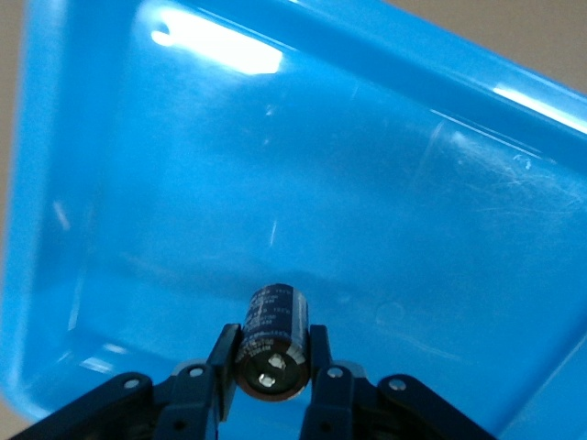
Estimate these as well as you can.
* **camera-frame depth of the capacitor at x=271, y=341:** 133 millimeters
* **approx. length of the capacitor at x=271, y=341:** 50 millimeters
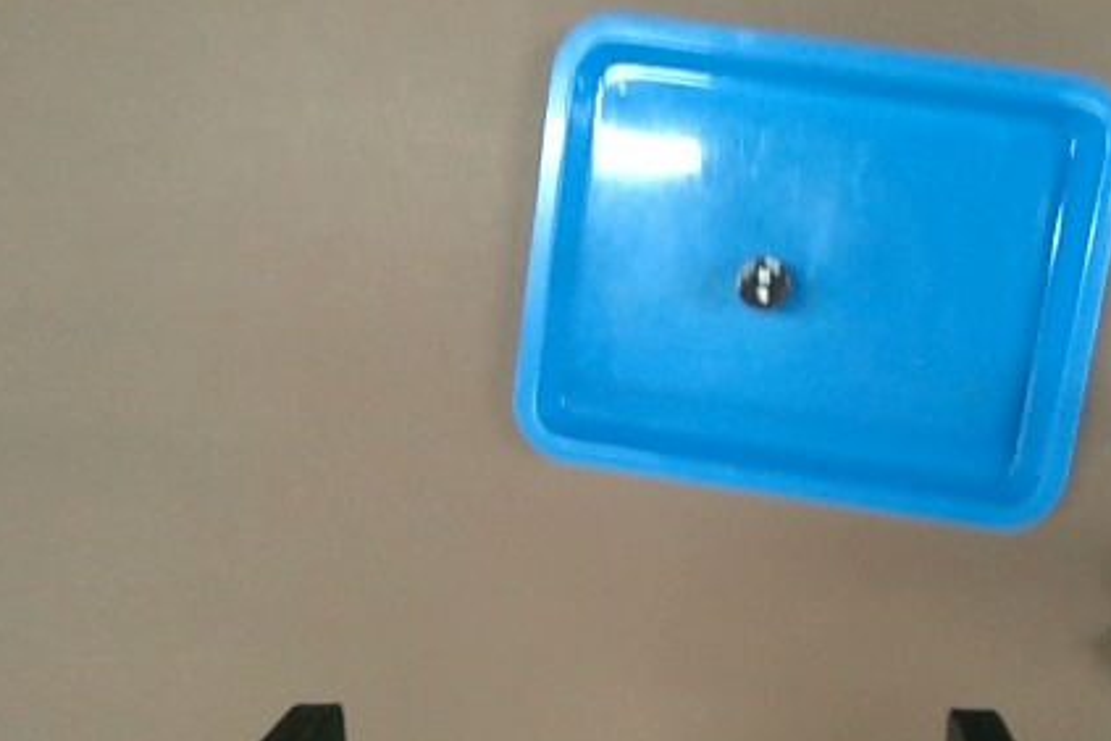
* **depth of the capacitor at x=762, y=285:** 575 millimeters
